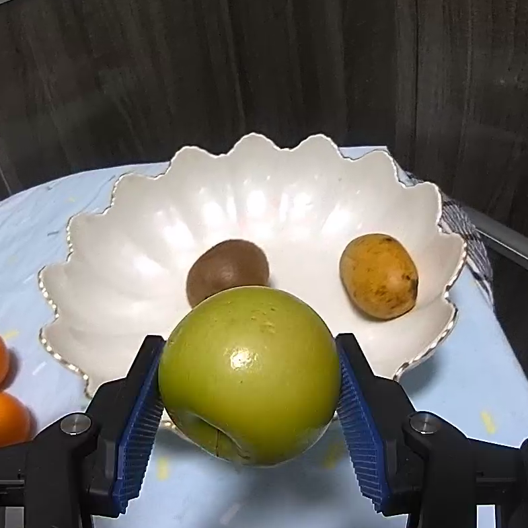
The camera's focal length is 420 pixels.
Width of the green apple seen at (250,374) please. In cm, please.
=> about 4.5 cm
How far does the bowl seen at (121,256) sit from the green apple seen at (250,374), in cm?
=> about 26.9 cm
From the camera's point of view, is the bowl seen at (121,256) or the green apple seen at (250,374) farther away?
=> the bowl
